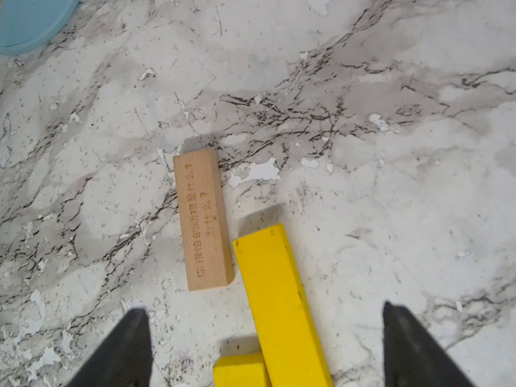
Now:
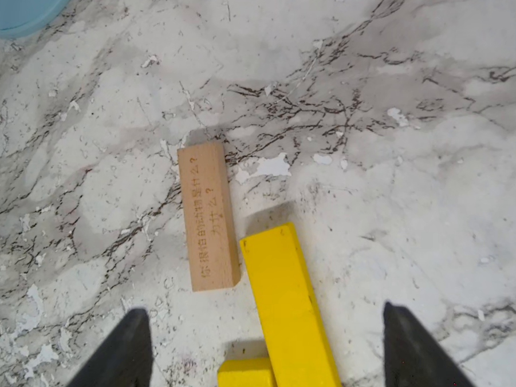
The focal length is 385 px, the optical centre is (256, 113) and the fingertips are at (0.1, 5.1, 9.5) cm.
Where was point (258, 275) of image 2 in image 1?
[250, 274]
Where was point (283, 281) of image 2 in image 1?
[274, 279]
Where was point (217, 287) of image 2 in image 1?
[212, 286]
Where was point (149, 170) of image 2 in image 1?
[147, 177]
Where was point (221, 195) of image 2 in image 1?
[214, 199]
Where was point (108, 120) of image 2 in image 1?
[107, 130]
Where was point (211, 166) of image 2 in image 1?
[205, 172]
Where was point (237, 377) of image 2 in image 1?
[232, 371]
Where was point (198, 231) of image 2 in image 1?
[194, 233]
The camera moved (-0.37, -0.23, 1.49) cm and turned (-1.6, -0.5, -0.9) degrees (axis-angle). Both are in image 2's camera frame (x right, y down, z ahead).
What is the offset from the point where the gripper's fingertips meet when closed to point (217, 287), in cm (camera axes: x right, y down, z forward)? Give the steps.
Same point in image 1: (212, 286)
Lens distortion: small
Without the rotation = (212, 286) rotated by (1.6, 0.5, 0.9) degrees = (213, 272)
Shift in y = 272 - 287 = -15 px
Pixels from centre = 272 - 113 = 159 px
Depth = (focal length · move down - pixels from centre · move ahead) / shift = (385 · (-0.23) - 159 · 1.49) / (-15) = (-88.55 - 236.91) / (-15) = -325.46 / (-15) = 21.7 cm
Right of the camera ≈ -2.2 cm
Down from the camera ≈ 9.1 cm
From the fingertips = (right, down, depth) - fingertips = (-2.2, 9.1, 21.7) - (0.1, 5.1, 9.5) = (-2.3, 4.0, 12.2) cm
Between the fingers? no
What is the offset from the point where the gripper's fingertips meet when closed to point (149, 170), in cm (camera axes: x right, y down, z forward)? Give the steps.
Same point in image 1: (147, 177)
Lens distortion: small
Without the rotation = (147, 177) rotated by (1.6, 0.5, 0.9) degrees = (150, 164)
Shift in y = 164 - 170 = -6 px, too small to triangulate
Estimated depth ≈ 24.5 cm
Right of the camera ≈ -6.8 cm
Down from the camera ≈ 3.4 cm
From the fingertips = (right, down, depth) - fingertips = (-6.8, 3.4, 24.5) - (0.1, 5.1, 9.5) = (-6.9, -1.7, 15.0) cm
Between the fingers? no
